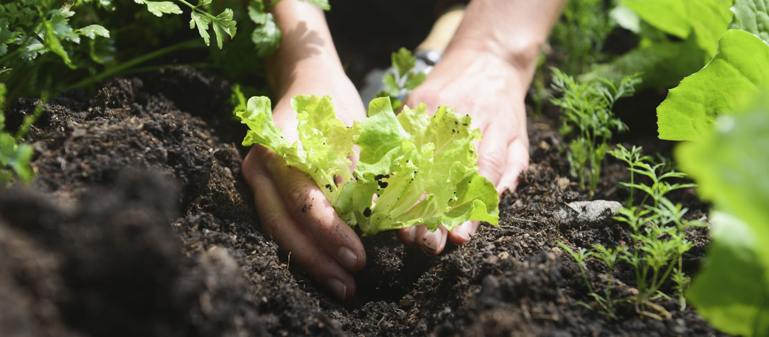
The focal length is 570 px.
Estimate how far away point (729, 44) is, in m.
0.350
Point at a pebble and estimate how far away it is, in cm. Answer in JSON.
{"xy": [586, 213], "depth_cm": 37.9}
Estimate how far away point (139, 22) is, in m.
0.469
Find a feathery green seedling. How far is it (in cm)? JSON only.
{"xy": [647, 239], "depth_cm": 29.5}
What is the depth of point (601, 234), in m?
0.370
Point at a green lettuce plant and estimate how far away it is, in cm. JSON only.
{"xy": [385, 163], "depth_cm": 33.0}
